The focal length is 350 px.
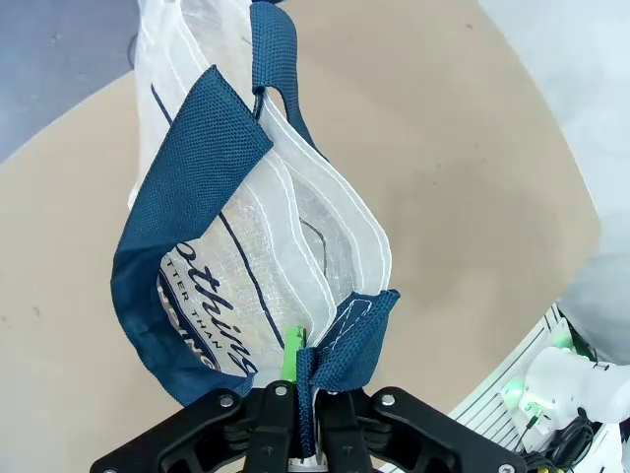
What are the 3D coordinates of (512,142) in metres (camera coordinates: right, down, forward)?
(0.307, -0.182, 0.498)

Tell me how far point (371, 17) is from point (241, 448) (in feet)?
1.785

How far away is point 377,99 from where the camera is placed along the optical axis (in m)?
0.435

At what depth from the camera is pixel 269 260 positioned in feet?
0.425

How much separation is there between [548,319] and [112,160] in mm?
845

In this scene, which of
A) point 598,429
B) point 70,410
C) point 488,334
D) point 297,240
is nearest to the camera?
point 297,240

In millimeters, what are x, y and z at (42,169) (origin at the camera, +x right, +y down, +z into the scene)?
(-341, -104, 331)

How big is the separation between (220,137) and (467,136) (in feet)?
1.523

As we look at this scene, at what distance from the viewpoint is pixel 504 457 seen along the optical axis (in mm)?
72

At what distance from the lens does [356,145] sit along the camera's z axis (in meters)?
0.425

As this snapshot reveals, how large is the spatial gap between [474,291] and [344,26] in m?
0.416

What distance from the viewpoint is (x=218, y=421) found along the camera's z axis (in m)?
0.090

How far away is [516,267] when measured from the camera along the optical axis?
1.600 feet

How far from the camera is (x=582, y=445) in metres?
0.645

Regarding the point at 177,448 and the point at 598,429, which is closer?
the point at 177,448

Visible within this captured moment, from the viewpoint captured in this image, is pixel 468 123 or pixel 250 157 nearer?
pixel 250 157

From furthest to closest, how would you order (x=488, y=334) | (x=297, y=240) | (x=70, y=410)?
(x=488, y=334) > (x=70, y=410) > (x=297, y=240)

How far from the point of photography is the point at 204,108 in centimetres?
9.7

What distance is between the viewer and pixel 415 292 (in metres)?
0.439

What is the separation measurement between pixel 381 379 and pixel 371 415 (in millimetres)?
349

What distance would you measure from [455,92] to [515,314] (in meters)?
0.350

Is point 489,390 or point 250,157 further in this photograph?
point 489,390

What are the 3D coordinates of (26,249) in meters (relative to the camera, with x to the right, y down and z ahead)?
(-0.357, -0.007, 0.324)
